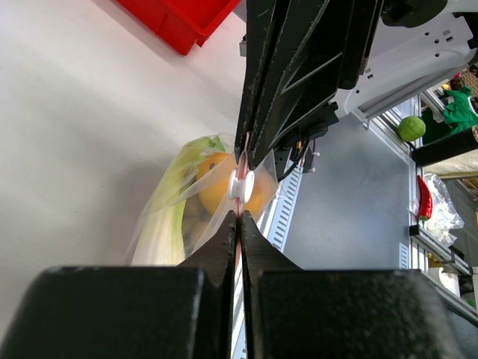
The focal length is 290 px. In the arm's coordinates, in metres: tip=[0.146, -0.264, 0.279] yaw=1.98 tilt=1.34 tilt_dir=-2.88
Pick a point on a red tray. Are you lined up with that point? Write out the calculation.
Red tray: pixel (184, 22)
Where the gripper would land if it went straight down: (124, 272)
Error right in the picture ~ 0.017 m
Error up in the picture ~ 0.372 m
Picture right, in the arm's axes = (cos(yaw), sin(yaw)) = (cos(1.98), sin(1.98)) = (-0.398, 0.917)
Picture up, in the arm's axes = (-sin(yaw), cos(yaw)) = (-0.917, -0.398)
Move = error right * picture right + error up * picture up = 0.017 * (-0.398, 0.917) + 0.372 * (-0.917, -0.398) = (-0.348, -0.132) m
New position = tip + move = (0.146, -0.264) + (-0.348, -0.132) = (-0.202, -0.396) m
Distance to move = sqrt((-0.348)**2 + (-0.132)**2) = 0.372 m
Lined up (within 0.02 m)? 0.372 >= 0.02, so no
